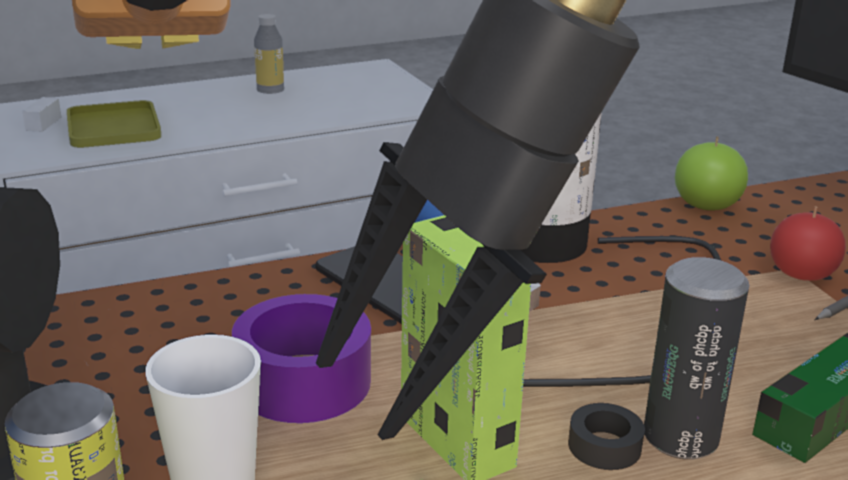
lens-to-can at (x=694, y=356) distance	66.2 cm
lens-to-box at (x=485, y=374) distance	63.8 cm
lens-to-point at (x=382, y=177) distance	50.9 cm
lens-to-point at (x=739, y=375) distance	79.7 cm
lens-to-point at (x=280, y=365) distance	71.1 cm
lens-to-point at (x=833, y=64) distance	99.5 cm
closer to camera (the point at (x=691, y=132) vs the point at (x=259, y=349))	the point at (x=259, y=349)
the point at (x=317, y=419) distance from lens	73.2 cm
